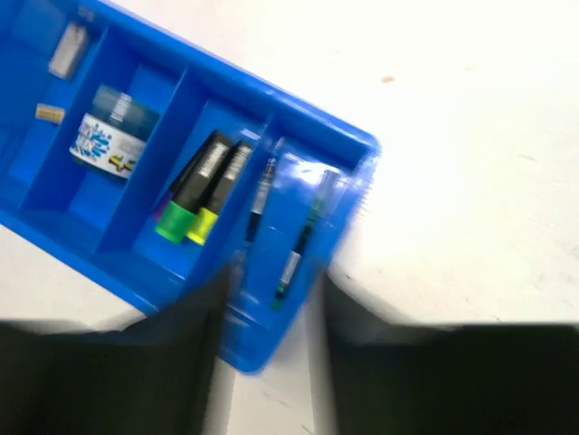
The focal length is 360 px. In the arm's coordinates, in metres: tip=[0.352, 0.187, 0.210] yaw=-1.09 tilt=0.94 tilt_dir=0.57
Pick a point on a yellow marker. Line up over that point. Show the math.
Yellow marker: at (221, 190)
Going straight down, the gripper lands at: (305, 250)
Gap right in the picture ≈ -0.078 m
Gap up in the picture ≈ 0.055 m
Picture right, in the arm's axes = (cos(yaw), sin(yaw)) = (cos(-1.09), sin(-1.09)) = (0.462, -0.887)
Picture up, in the arm's axes = (-sin(yaw), cos(yaw)) = (0.887, 0.462)
Move = gap right * picture right + gap up * picture up = -0.078 * (0.462, -0.887) + 0.055 * (0.887, 0.462) = (0.013, 0.095) m
Target = tip + move = (0.352, 0.187) + (0.013, 0.095) = (0.365, 0.282) m
Length of the move = sqrt(0.013^2 + 0.095^2) = 0.096 m
Lined up before the move (within 0.02 m)? 0.096 >= 0.02, so no
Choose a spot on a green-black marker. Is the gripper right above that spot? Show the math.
Green-black marker: at (190, 195)
Going straight down, the gripper lands at: (305, 250)
Gap right in the picture ≈ -0.103 m
Gap up in the picture ≈ 0.049 m
Picture right, in the arm's axes = (cos(yaw), sin(yaw)) = (cos(-1.09), sin(-1.09)) = (0.462, -0.887)
Picture up, in the arm's axes = (-sin(yaw), cos(yaw)) = (0.887, 0.462)
Move = gap right * picture right + gap up * picture up = -0.103 * (0.462, -0.887) + 0.049 * (0.887, 0.462) = (-0.004, 0.114) m
Target = tip + move = (0.352, 0.187) + (-0.004, 0.114) = (0.348, 0.301) m
Length of the move = sqrt((-0.004)^2 + 0.114^2) = 0.114 m
Lined up (within 0.02 m)? 0.114 >= 0.02, so no
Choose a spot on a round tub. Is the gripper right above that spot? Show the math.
Round tub: at (113, 140)
Going straight down, the gripper lands at: (305, 250)
Gap right in the picture ≈ -0.159 m
Gap up in the picture ≈ 0.092 m
Picture right, in the arm's axes = (cos(yaw), sin(yaw)) = (cos(-1.09), sin(-1.09)) = (0.462, -0.887)
Picture up, in the arm's axes = (-sin(yaw), cos(yaw)) = (0.887, 0.462)
Move = gap right * picture right + gap up * picture up = -0.159 * (0.462, -0.887) + 0.092 * (0.887, 0.462) = (0.008, 0.184) m
Target = tip + move = (0.352, 0.187) + (0.008, 0.184) = (0.360, 0.371) m
Length of the move = sqrt(0.008^2 + 0.184^2) = 0.184 m
Lined up (within 0.02 m)? 0.184 >= 0.02, so no
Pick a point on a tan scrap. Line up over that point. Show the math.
Tan scrap: at (51, 113)
Going straight down, the gripper lands at: (305, 250)
Gap right in the picture ≈ -0.251 m
Gap up in the picture ≈ 0.132 m
Picture right, in the arm's axes = (cos(yaw), sin(yaw)) = (cos(-1.09), sin(-1.09)) = (0.462, -0.887)
Picture up, in the arm's axes = (-sin(yaw), cos(yaw)) = (0.887, 0.462)
Move = gap right * picture right + gap up * picture up = -0.251 * (0.462, -0.887) + 0.132 * (0.887, 0.462) = (0.001, 0.284) m
Target = tip + move = (0.352, 0.187) + (0.001, 0.284) = (0.353, 0.471) m
Length of the move = sqrt(0.001^2 + 0.284^2) = 0.284 m
Lined up before the move (within 0.02 m)? 0.284 >= 0.02, so no
